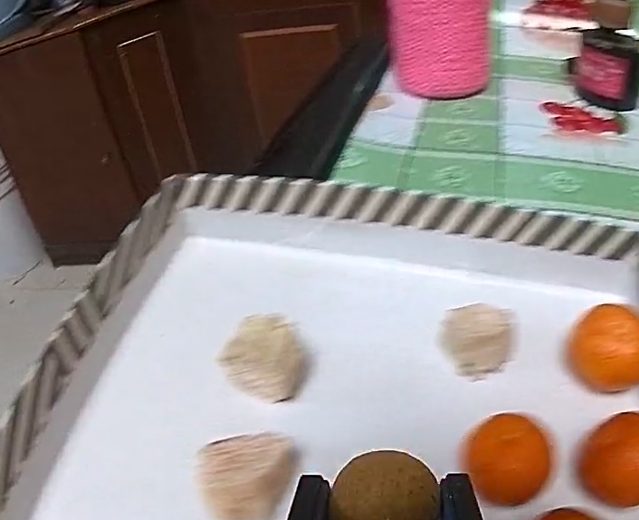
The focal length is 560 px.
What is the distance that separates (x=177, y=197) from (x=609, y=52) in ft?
1.069

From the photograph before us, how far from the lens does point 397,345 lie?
21.9cm

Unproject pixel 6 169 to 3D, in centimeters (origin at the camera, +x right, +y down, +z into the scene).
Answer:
(-95.0, -30.3, 149.8)

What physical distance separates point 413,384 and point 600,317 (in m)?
0.075

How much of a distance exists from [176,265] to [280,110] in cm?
116.3

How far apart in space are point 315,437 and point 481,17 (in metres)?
0.334

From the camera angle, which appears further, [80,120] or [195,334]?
[80,120]

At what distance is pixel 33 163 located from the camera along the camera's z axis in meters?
1.400

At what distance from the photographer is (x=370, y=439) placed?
187 mm

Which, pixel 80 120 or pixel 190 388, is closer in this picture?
pixel 190 388

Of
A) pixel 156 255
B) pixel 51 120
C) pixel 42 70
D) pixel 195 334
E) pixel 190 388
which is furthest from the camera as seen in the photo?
pixel 51 120

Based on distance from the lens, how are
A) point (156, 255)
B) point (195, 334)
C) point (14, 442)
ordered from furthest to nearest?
1. point (156, 255)
2. point (195, 334)
3. point (14, 442)

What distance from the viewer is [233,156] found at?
58.52 inches

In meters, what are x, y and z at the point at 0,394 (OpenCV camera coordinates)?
(-0.845, 0.313, 1.261)

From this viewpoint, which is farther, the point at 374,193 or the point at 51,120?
the point at 51,120

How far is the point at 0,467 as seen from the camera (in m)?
0.153

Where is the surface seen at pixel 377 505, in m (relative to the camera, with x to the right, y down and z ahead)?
(0.011, 0.047, 0.100)

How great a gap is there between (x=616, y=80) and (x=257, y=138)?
45.00 inches

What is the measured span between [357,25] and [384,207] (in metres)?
1.070

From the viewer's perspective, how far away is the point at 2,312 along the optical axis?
1523 millimetres

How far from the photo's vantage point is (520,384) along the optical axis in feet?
0.652

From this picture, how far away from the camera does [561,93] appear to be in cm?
41.6

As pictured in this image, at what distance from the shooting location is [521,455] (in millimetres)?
153
